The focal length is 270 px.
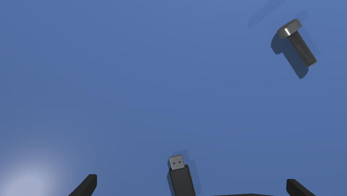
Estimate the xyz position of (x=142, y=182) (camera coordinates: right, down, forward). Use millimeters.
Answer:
(-30, 81, 265)

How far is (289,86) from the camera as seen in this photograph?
0.815ft

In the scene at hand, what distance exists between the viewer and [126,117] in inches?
10.09

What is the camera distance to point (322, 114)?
25.1 cm

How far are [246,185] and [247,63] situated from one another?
0.116 m

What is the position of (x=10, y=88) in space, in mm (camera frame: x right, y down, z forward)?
(-152, -9, 255)

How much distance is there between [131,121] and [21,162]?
0.115 m

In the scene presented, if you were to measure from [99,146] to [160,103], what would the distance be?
0.072 metres

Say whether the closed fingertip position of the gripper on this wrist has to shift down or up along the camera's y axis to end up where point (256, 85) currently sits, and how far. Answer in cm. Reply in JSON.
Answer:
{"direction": "up", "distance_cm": 5.1}

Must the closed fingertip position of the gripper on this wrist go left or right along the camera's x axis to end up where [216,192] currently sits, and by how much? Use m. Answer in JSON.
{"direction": "right", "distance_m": 0.034}

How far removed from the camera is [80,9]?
0.796 feet

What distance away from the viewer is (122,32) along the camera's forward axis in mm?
245

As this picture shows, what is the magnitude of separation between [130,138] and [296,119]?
0.156 m

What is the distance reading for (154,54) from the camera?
0.247 meters

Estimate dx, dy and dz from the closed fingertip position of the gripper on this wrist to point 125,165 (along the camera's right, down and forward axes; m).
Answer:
(-0.055, 0.026, 0.137)

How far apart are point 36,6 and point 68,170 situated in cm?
15.5

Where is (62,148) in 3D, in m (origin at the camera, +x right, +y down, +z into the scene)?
(-0.106, 0.049, 0.262)

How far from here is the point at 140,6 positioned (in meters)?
0.241

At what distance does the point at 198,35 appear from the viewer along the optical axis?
244 millimetres

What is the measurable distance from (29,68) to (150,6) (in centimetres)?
12.5

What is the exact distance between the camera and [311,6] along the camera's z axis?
0.780ft

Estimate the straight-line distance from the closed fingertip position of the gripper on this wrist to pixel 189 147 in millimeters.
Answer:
133
